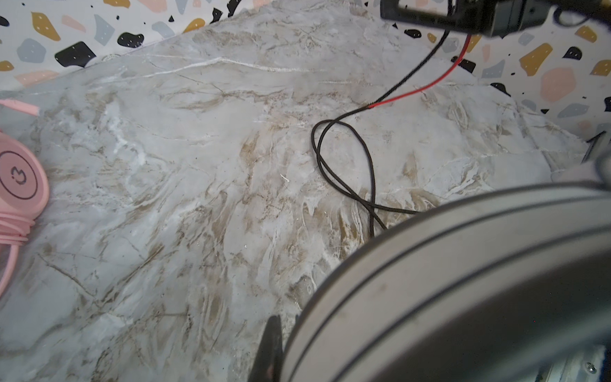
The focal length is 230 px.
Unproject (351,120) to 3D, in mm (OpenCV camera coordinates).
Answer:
(81, -116, 424)

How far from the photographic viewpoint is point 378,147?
0.400 meters

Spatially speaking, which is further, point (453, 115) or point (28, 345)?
point (453, 115)

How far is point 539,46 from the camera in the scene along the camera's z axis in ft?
1.653

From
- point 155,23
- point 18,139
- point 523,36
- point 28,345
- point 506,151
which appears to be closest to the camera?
point 28,345

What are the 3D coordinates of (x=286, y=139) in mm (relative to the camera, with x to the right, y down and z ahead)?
(-32, -77, 382)

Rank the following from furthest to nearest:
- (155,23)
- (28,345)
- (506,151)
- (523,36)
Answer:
(523,36) → (155,23) → (506,151) → (28,345)

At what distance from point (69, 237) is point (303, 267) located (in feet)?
0.938

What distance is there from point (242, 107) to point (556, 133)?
0.591 metres

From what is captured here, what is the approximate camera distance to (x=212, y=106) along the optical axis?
0.397 meters

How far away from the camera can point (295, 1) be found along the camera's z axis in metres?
0.607

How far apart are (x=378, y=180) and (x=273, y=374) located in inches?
13.01

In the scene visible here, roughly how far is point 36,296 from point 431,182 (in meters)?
0.521

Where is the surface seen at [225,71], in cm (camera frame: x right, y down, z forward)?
(-15.5, -21.3, 44.6)

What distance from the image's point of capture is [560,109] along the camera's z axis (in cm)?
52.6

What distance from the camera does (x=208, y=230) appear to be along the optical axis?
0.292 meters

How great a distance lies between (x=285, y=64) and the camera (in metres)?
0.479

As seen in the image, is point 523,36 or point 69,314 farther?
point 523,36

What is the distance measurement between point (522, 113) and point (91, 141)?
767 mm

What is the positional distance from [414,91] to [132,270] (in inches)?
21.39

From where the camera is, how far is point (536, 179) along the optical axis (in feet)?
1.356

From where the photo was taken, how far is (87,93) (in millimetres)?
375
